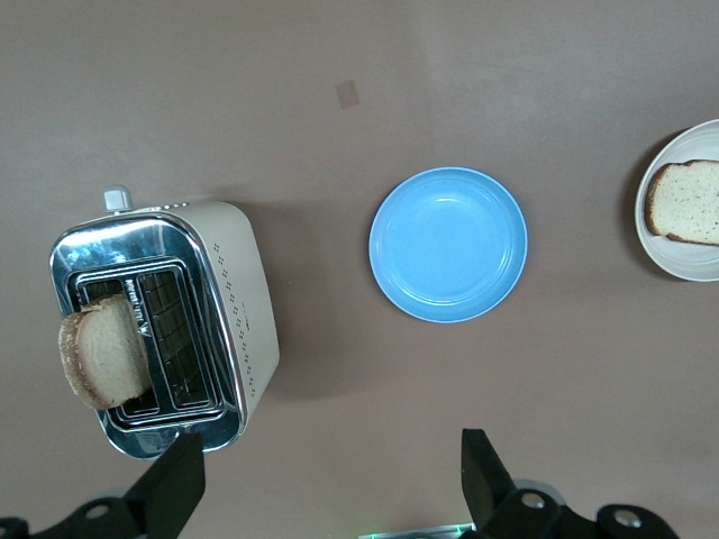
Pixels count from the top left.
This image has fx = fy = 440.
left or right of the gripper, the slice at x=103, y=353?
Answer: left
I need to know whether the toaster at x=183, y=261 is less than 20 cm from the hand's fingertips. Return a boolean.
Answer: false
What's the depth to the slice at x=103, y=353? No need to be exact.
Answer: 39 cm
distance gripper fingertips→the blue plate at x=447, y=236? No need to be exact.
Answer: 43 cm
